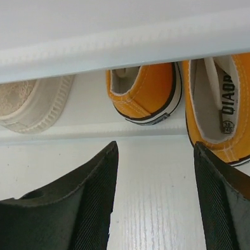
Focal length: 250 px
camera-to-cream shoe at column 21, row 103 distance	23.4 centimetres
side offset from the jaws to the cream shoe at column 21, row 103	12.8 centimetres left
